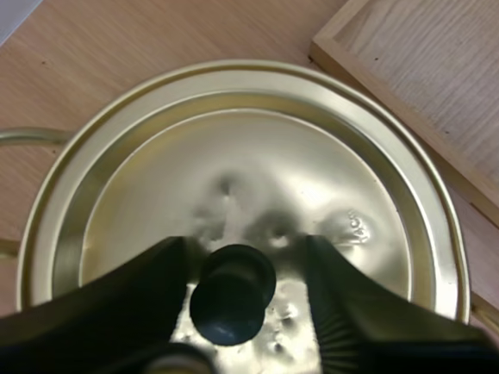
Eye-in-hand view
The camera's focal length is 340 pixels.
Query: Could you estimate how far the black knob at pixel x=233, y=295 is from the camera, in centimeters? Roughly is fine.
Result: 10cm
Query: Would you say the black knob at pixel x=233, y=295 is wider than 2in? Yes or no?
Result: no
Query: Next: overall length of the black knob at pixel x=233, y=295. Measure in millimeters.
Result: 37mm
